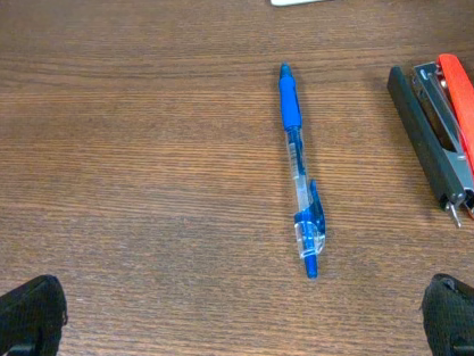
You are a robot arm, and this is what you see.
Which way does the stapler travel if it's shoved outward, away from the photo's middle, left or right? Right.
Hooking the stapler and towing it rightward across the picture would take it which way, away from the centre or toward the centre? Away from the centre.
